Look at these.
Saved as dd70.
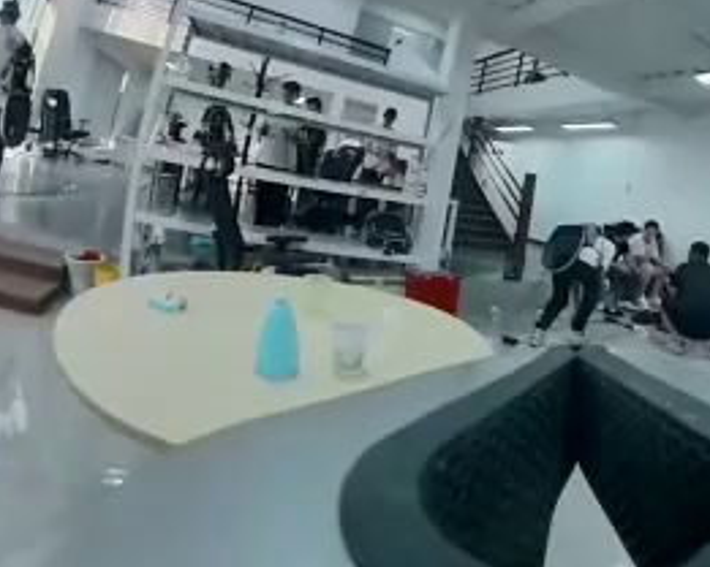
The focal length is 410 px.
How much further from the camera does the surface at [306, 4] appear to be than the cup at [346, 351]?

about 18.6ft

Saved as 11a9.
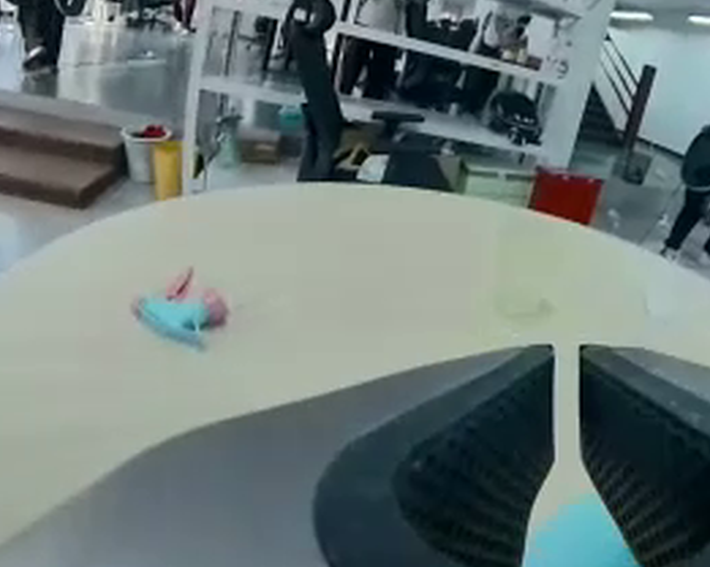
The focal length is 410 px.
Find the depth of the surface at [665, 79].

about 11.8ft

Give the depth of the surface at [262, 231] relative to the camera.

about 1.9ft

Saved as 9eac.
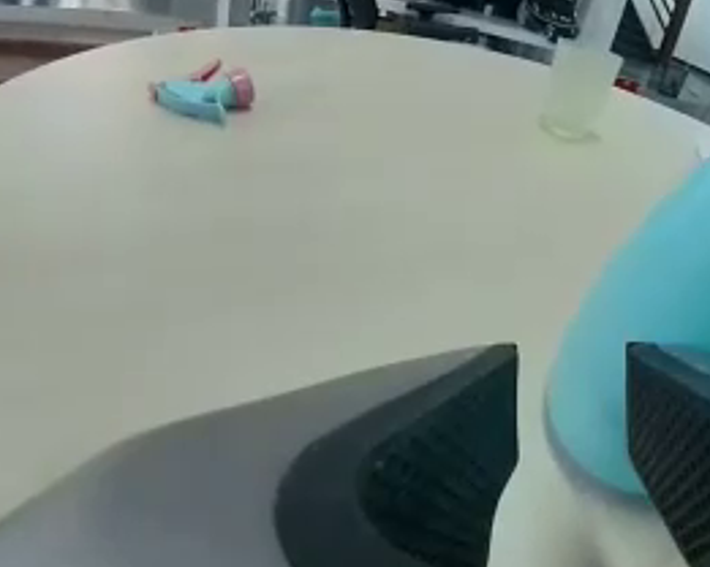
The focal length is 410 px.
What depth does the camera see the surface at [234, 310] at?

about 0.6ft

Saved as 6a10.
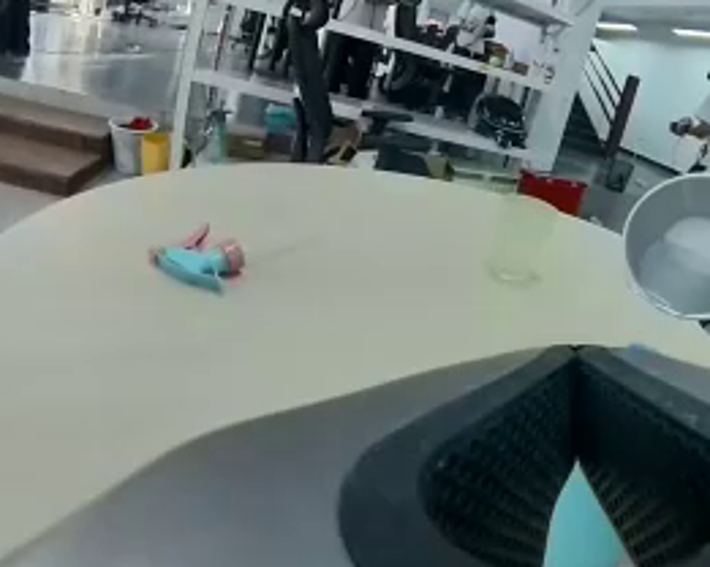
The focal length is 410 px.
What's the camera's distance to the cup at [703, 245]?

about 0.5ft

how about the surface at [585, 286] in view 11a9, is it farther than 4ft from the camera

no

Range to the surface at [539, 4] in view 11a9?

about 5.4ft

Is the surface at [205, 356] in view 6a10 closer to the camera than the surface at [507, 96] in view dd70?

yes

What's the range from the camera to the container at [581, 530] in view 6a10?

about 0.7ft

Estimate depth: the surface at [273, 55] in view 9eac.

about 1.5ft

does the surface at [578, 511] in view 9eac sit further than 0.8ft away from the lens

no

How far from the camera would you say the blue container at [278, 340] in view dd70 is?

about 2.7ft

